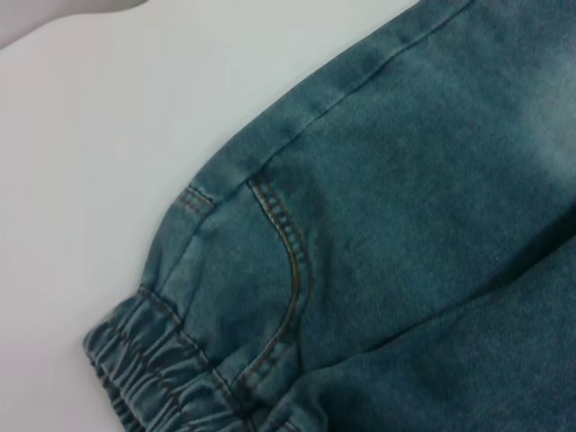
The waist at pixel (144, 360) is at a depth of 0.266 meters.
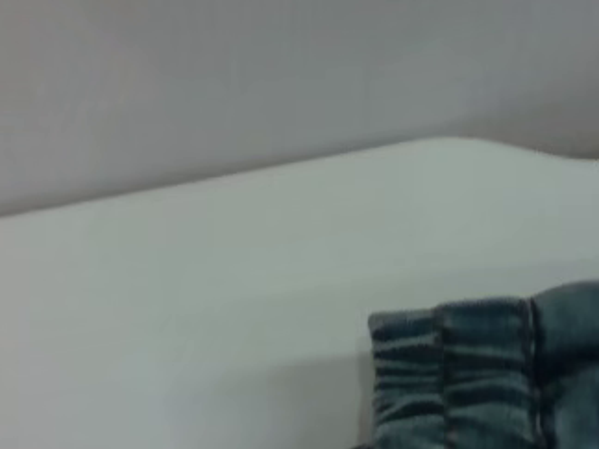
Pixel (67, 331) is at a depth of 0.330 meters.
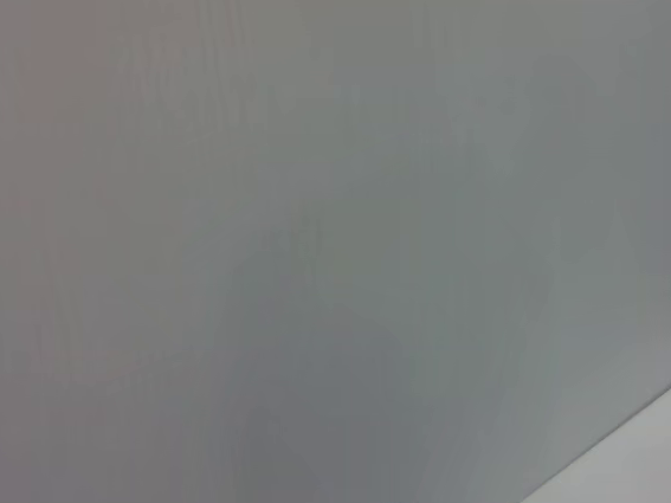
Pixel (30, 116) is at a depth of 0.277 meters.
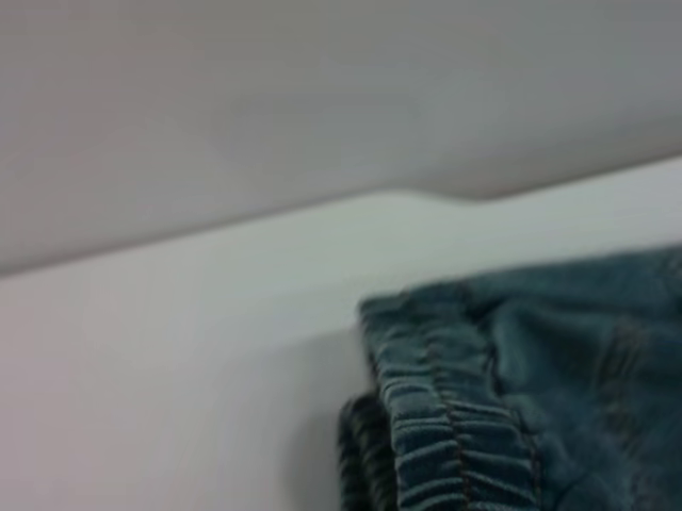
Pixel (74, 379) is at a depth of 0.284 meters.
